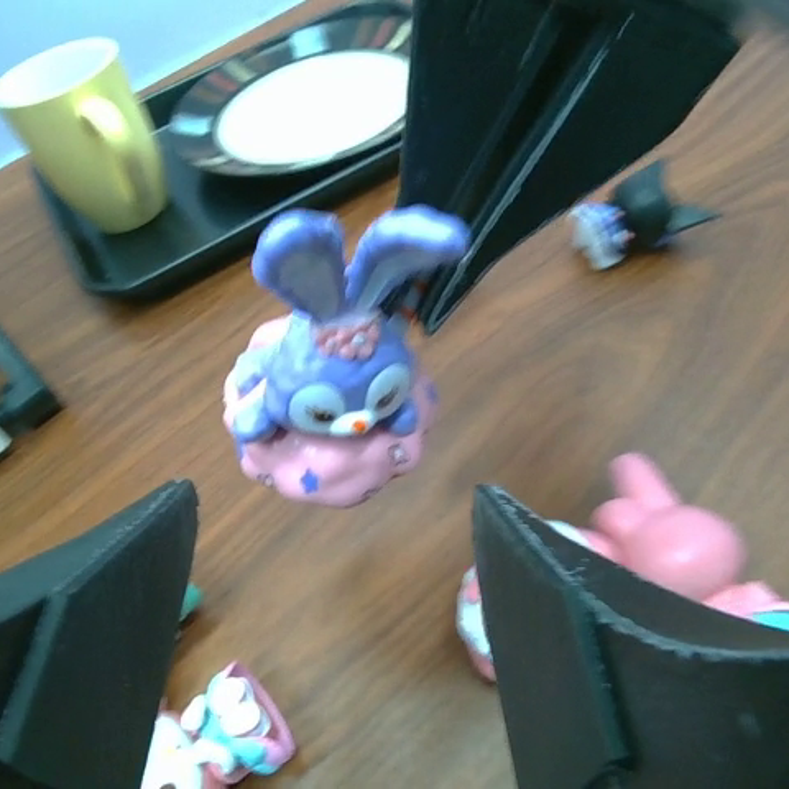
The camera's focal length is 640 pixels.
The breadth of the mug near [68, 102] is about 3.1 inches.
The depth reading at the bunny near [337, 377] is 5.4 inches.
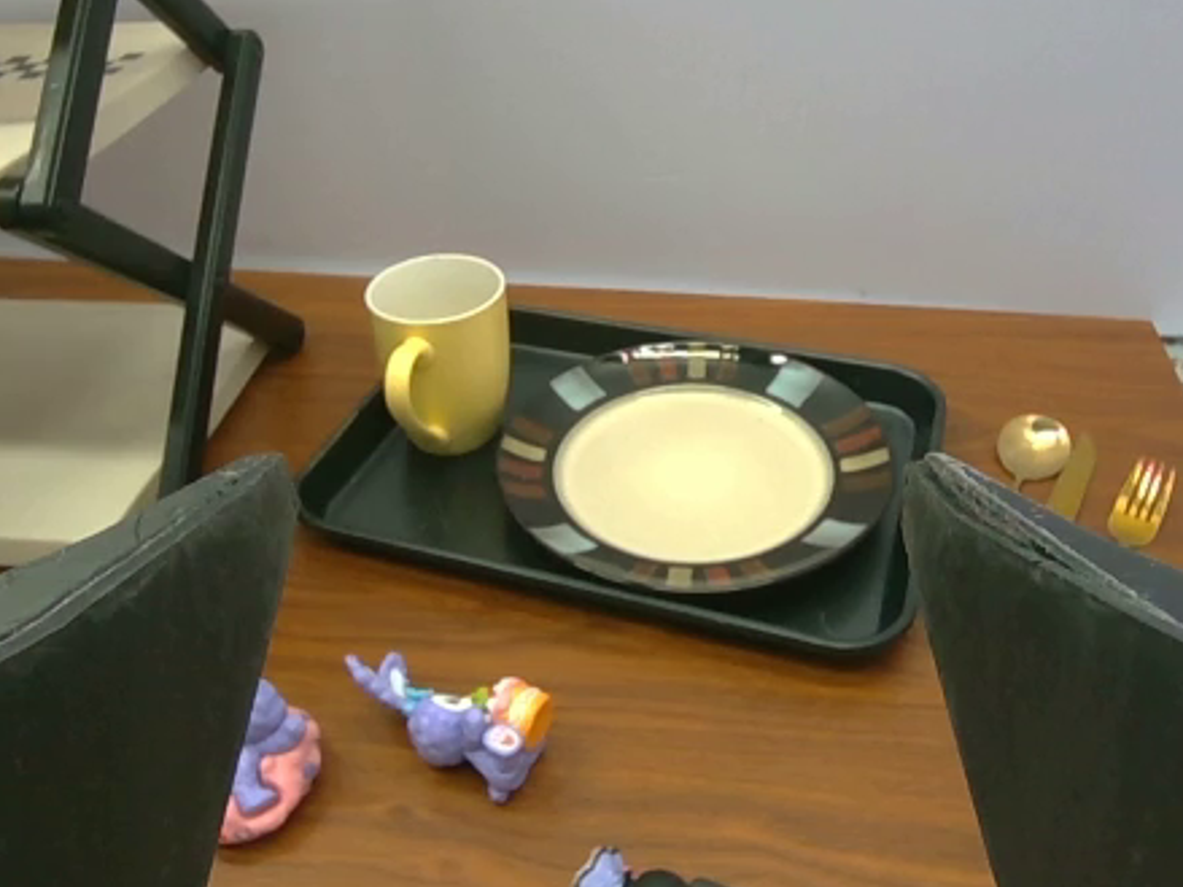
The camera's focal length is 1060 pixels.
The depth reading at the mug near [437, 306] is 25.2 inches.
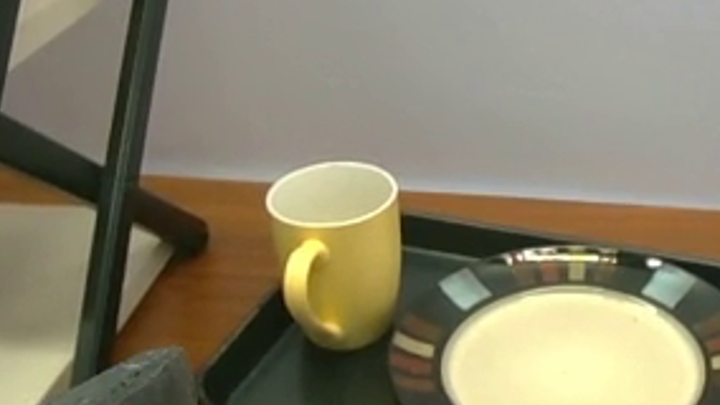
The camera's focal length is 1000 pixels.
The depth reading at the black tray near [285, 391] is 24.2 inches.
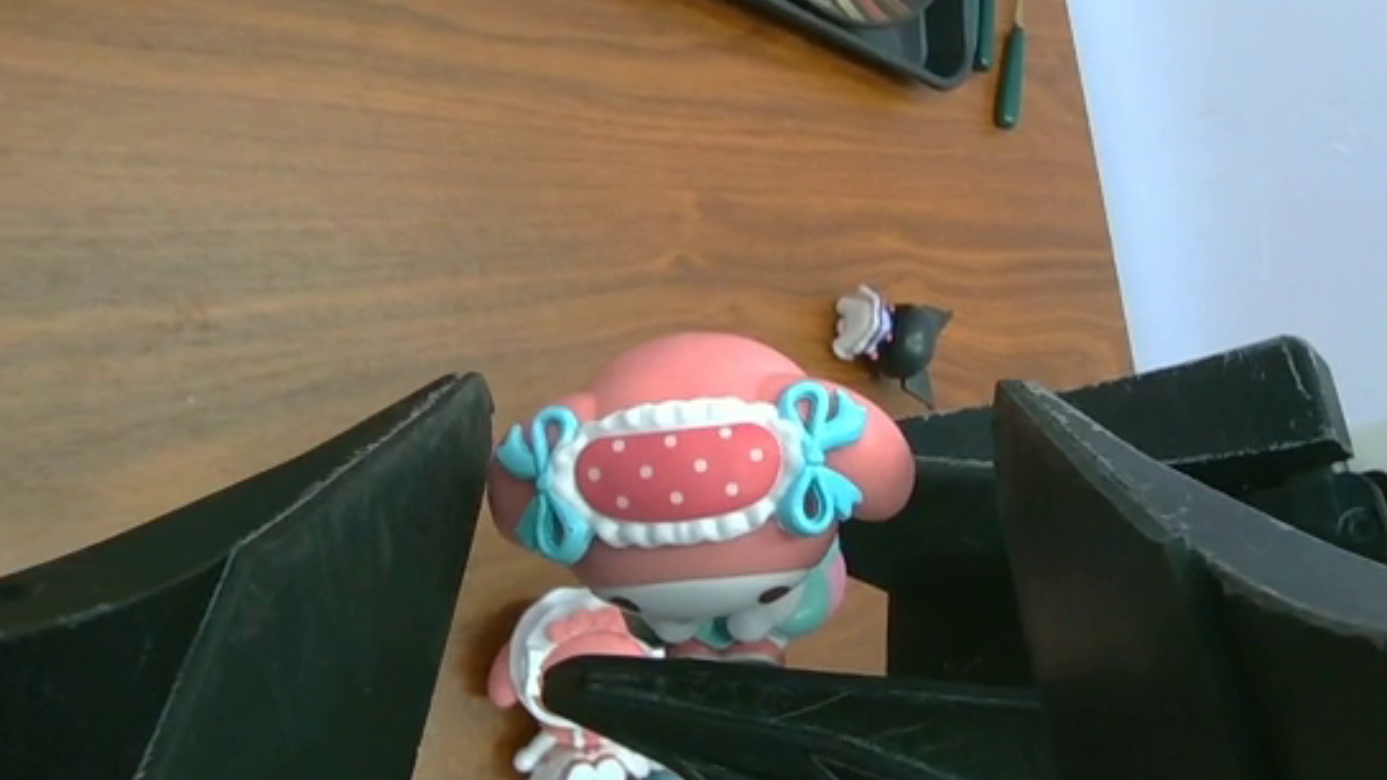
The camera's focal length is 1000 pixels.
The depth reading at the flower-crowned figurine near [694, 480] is 4.8 inches.
